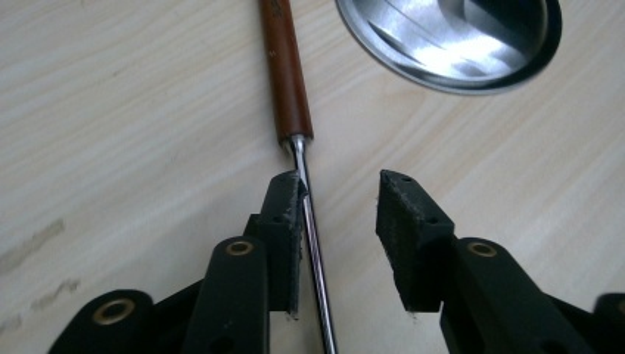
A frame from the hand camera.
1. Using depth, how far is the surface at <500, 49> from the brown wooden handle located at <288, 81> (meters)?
0.132 meters
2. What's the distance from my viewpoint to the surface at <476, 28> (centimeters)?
19.3 centimeters
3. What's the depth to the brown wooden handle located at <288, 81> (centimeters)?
16.1 centimeters
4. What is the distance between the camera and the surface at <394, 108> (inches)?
6.9 inches
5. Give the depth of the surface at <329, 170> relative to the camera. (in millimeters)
161 millimeters
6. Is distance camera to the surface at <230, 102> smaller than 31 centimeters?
yes
